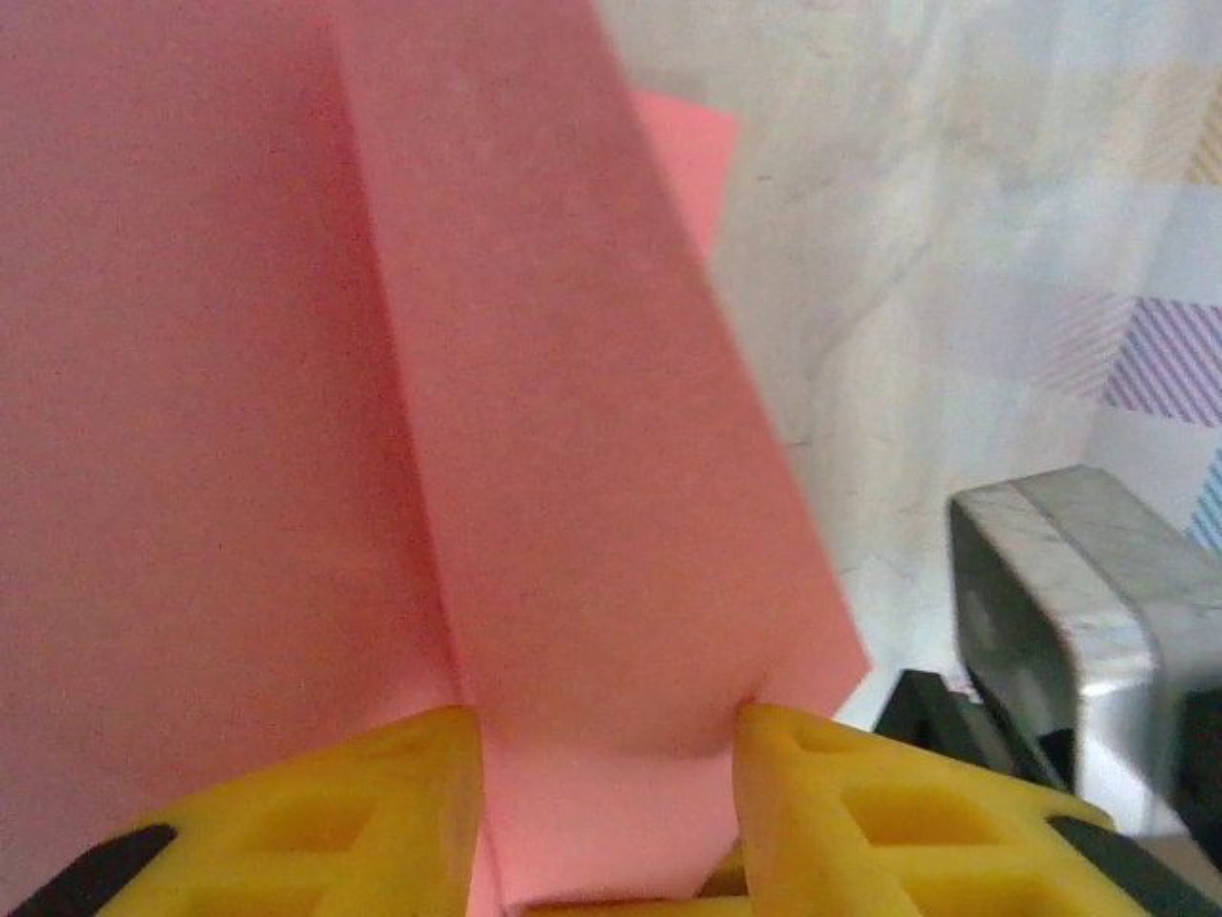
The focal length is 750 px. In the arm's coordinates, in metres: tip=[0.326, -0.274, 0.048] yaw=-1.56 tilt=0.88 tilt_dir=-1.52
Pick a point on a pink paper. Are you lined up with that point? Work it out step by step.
Pink paper: at (531, 167)
Where the gripper would land, going straight down: (499, 679)
Offset right in the image ≈ 0.013 m
Offset up in the image ≈ 0.066 m
Image right, in the arm's axes = (cos(yaw), sin(yaw)) = (cos(-1.56), sin(-1.56)) = (0.011, -1.000)
Image up, in the arm's axes = (-sin(yaw), cos(yaw)) = (1.000, 0.011)
Move = offset right × image right + offset up × image up = 0.013 × (0.011, -1.000) + 0.066 × (1.000, 0.011) = (0.066, -0.012) m
Goal = tip + move = (0.326, -0.274) + (0.066, -0.012) = (0.392, -0.286) m
Length of the move = √(0.066² + (-0.012)²) = 0.067 m
Lined up (within 0.02 m)? 0.067 ≥ 0.02, so no
